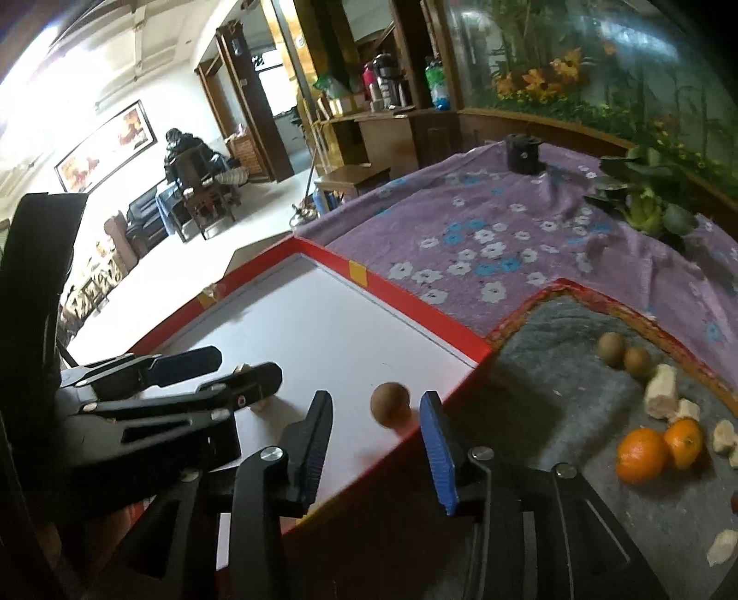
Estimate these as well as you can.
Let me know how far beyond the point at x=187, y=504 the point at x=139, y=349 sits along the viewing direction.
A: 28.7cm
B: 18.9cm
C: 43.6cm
B
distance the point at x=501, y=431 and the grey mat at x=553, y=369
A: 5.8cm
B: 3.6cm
A
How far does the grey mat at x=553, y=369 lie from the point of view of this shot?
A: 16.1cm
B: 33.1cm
A
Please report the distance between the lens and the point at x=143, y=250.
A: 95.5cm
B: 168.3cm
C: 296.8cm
C
